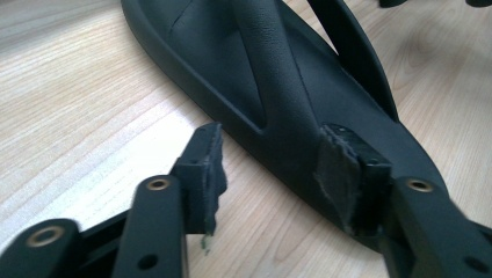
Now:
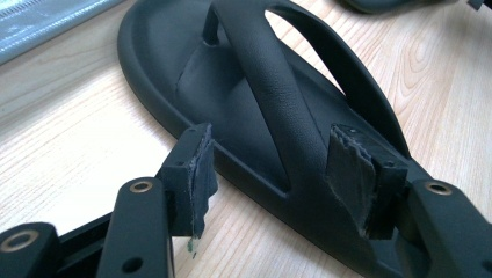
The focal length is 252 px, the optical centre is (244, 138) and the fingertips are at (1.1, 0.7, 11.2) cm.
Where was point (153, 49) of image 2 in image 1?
out of view
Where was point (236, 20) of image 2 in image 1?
out of view
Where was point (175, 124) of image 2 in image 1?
[167, 61]
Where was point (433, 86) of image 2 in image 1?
[440, 68]
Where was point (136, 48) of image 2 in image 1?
out of view
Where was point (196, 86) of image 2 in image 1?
[191, 30]
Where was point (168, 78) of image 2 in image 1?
[165, 20]
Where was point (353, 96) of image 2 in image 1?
[345, 55]
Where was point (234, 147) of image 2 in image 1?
[220, 85]
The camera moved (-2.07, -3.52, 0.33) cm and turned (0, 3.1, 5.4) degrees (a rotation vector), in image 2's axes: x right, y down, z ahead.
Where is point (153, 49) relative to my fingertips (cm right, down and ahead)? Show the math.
Match in image 1: out of view, so can't triangulate
Estimated depth ≈ 16.8 cm
Right of the camera = (x − centre x) × depth / focal length = (153 − 244) × 16.8 / 252 = -6.1 cm
Down from the camera = (y − centre y) × depth / focal length = (49 − 138) × 16.8 / 252 = -5.9 cm
From the fingertips = (right, down, depth) − fingertips = (-6.1, -5.9, 16.8) − (1.1, 0.7, 11.2) = (-7.2, -6.6, 5.6) cm
Between the fingers? no
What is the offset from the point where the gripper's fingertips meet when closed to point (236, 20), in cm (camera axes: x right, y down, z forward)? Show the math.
Match in image 1: out of view, so can't triangulate
Estimated depth ≈ 13.7 cm
Right of the camera = (x − centre x) × depth / focal length = (236 − 244) × 13.7 / 252 = -0.4 cm
Down from the camera = (y − centre y) × depth / focal length = (20 − 138) × 13.7 / 252 = -6.4 cm
From the fingertips = (right, down, depth) − fingertips = (-0.4, -6.4, 13.7) − (1.1, 0.7, 11.2) = (-1.5, -7.1, 2.5) cm
Between the fingers? no
